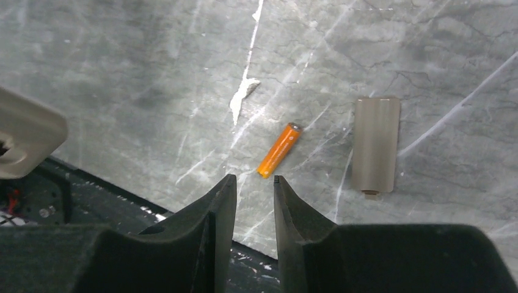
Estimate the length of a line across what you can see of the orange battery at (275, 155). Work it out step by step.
Actual size ≈ 4.3 cm
Endpoints: (262, 175), (297, 124)
Size in the image = sqrt((297 - 262)^2 + (175 - 124)^2) = 62 px
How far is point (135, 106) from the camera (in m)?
0.21
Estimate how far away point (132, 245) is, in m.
0.04
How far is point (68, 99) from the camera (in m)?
0.23
